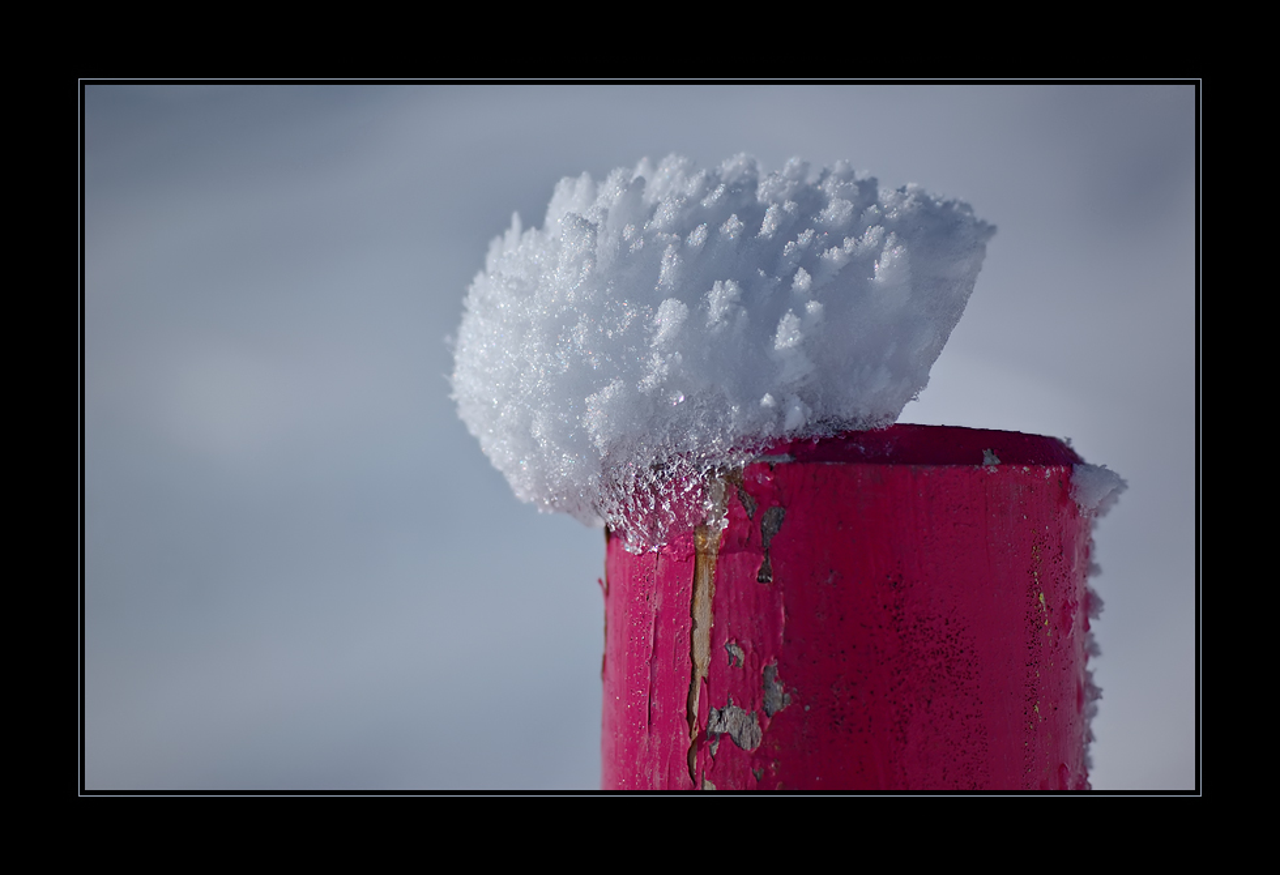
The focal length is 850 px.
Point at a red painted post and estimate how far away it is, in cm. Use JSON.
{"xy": [861, 622], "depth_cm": 16.0}
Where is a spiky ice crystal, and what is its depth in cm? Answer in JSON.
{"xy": [703, 328], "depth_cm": 16.5}
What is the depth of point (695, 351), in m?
0.17
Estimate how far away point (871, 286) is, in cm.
16.9
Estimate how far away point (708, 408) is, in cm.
16.6
